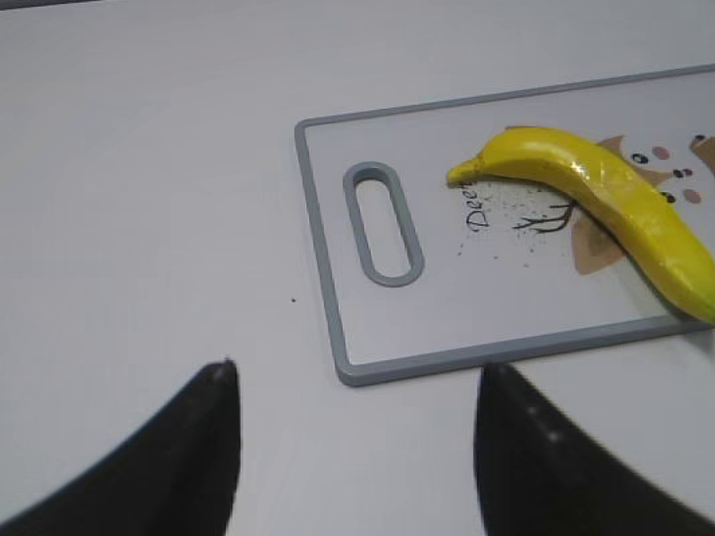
Input: Which of the two, the point at (207,296) or the point at (622,419), is further from the camera?
[A] the point at (207,296)
[B] the point at (622,419)
Output: [A]
Input: Compare the depth of the point at (395,468) and the point at (234,465); which is closer to the camera?
[A] the point at (234,465)
[B] the point at (395,468)
Output: [A]
Input: between the point at (549,324) and the point at (507,116) which is further from camera
[A] the point at (507,116)
[B] the point at (549,324)
Output: [A]
Input: Camera distance of the board at (356,337)?
[A] 64 cm
[B] 39 cm
Output: [B]
Input: how far is it the board at (356,337) to the point at (507,116)
[A] 23 cm
[B] 3 cm
[C] 12 cm
[D] 6 cm
Output: [A]
Input: Distance of the point at (50,155) from the lens?
[A] 227 cm
[B] 480 cm
[C] 51 cm
[D] 107 cm
Output: [C]
